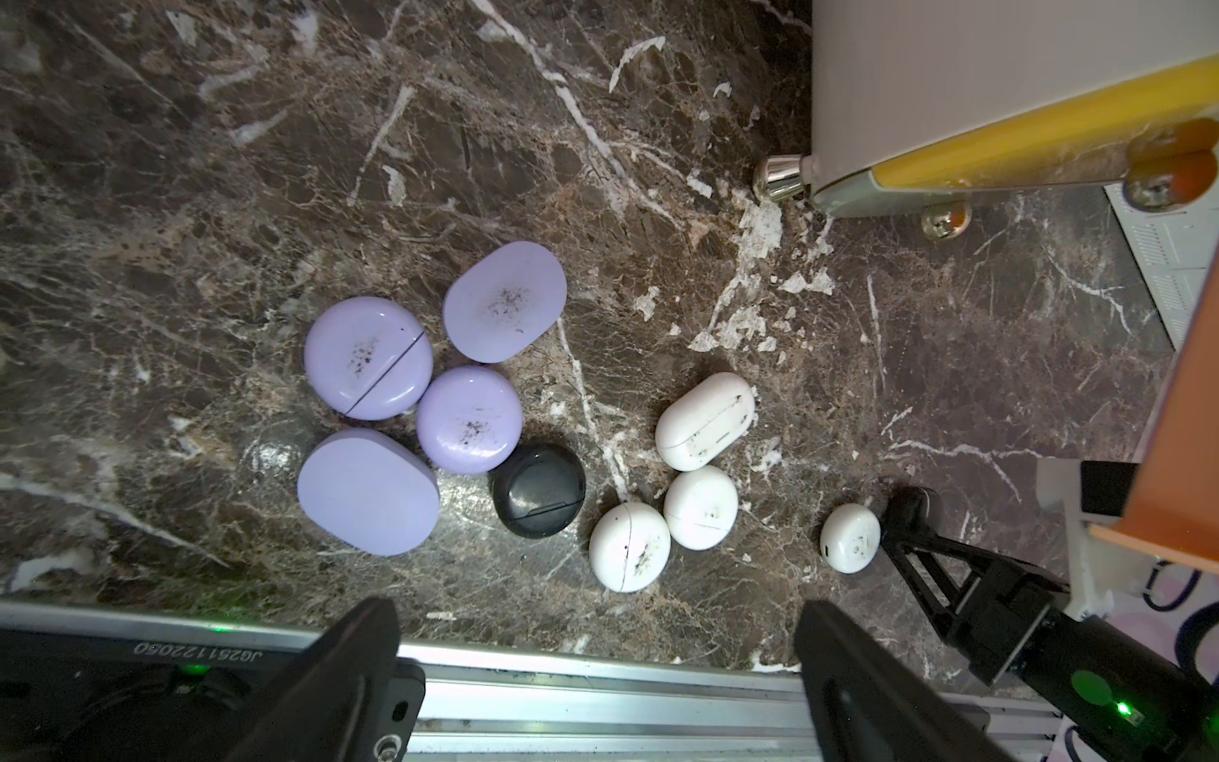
how wide would u say the small lilac-tinted rounded case located at (467, 416) is

around 47 mm

Measure how far the shiny metal knob located at (946, 218) and the small lilac-tinted rounded case located at (467, 416) are from each other.

around 269 mm

